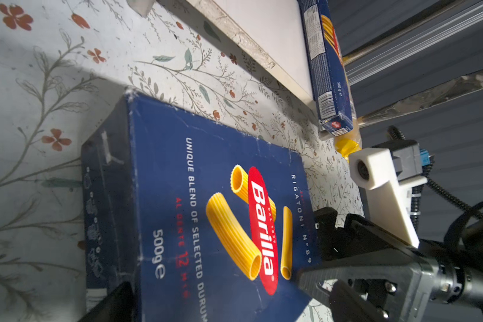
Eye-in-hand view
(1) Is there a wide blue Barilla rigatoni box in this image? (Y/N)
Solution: Y
